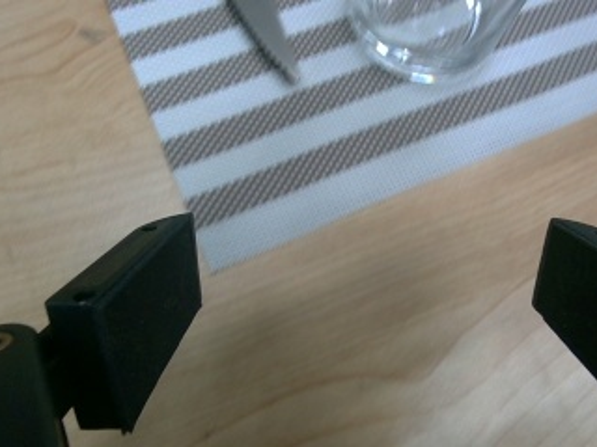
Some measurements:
depth to point (x=568, y=138) (cm) ... 13.8
point (x=349, y=306) camera range (cm) ... 12.7
foreground pick, point (x=517, y=129) vs point (x=459, y=427) ... point (x=459, y=427)
farther from lens, point (x=374, y=390) or point (x=60, y=315) ... point (x=374, y=390)
depth reading for point (x=517, y=352) (cm) ... 12.2
